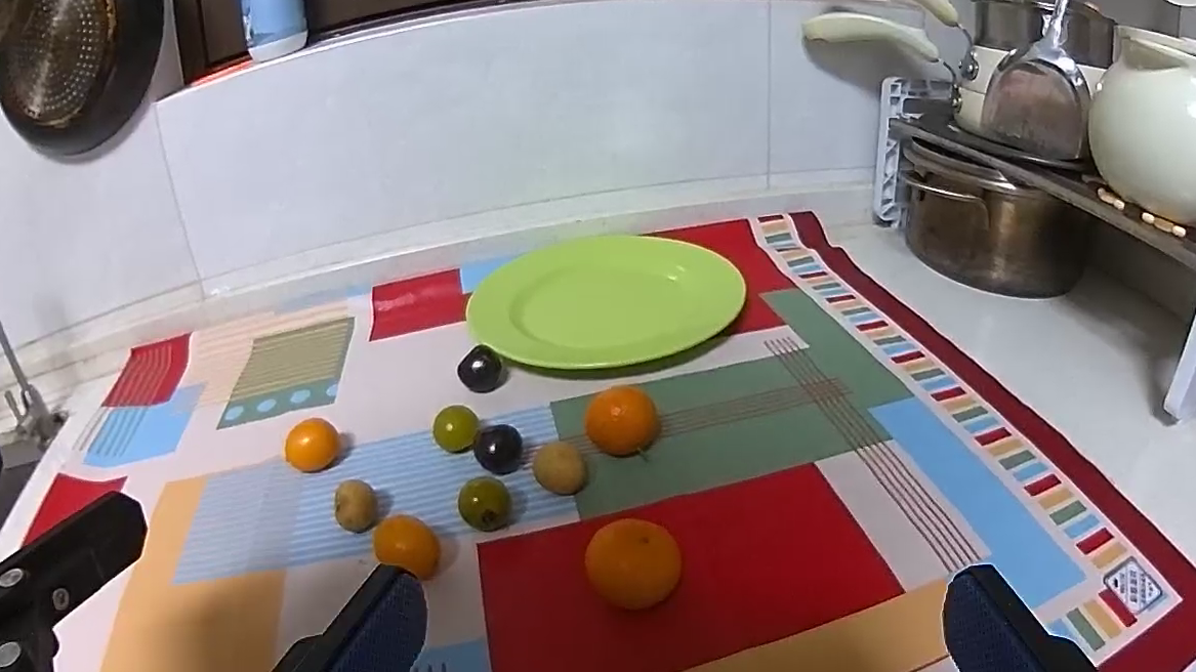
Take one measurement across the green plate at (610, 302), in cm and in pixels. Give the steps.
Physical size ≈ 21.7 cm
Edge pixels: (465, 314), (746, 291)
Size in pixels = √((746 - 465)² + (314 - 291)²) = 282 px
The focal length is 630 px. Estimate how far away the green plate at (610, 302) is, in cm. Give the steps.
Depth = focal length × physical size / size in pixels = 630 × 21.7 / 282 = 48.5 cm
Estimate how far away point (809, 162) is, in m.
0.617
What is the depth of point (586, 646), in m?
0.249
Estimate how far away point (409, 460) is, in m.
0.351
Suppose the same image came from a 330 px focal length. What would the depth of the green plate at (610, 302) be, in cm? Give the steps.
Depth = focal length × physical size / size in pixels = 330 × 21.7 / 282 = 25.4 cm
